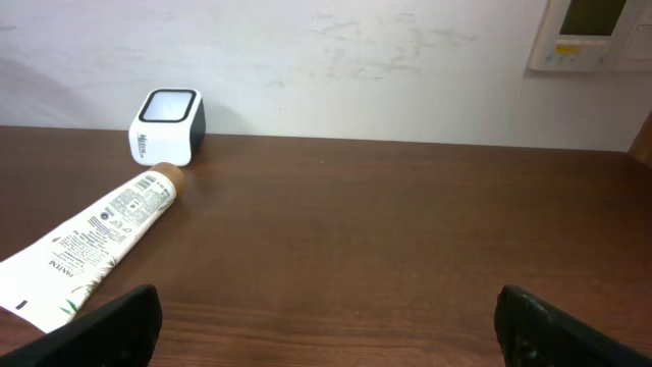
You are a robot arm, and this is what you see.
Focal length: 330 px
**Question:** If the end effector travels 0.3 metres straight along where it's pointed, does it stop short of the white tube at (53, 274)?
**Answer:** no

**Question:** How much lateral travel brings the tool tip in line with the white tube at (53, 274)? (in metres)
**Answer:** Estimate: 0.225 metres left.

**Question:** Quick one: depth of the tan cap at (166, 168)? (in metres)
**Answer:** About 0.402 metres from the camera.

**Question:** Compute the lateral displacement of the tan cap at (166, 168) from the center of the fingertips. (in metres)
**Answer:** My estimate is 0.193 metres left.

